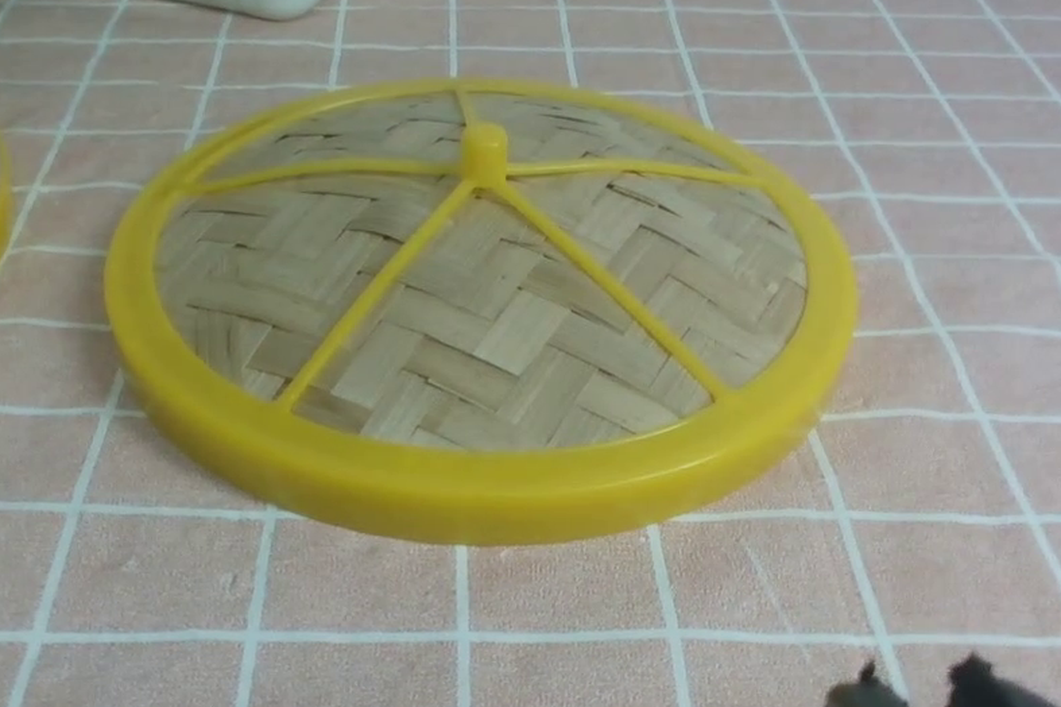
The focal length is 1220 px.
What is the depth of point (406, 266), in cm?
33.9
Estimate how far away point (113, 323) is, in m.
0.346
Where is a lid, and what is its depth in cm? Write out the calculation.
Position in the image: (480, 310)
Edges: (104, 294), (852, 331)
Apparent size = √((852 − 104)² + (331 − 294)²) = 749 px
Actual size ≈ 21.3 cm
Distance from the camera = focal length × actual size ÷ apparent size = 1220 × 21.3 ÷ 749 = 34.7 cm
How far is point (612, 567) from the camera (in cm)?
30.0
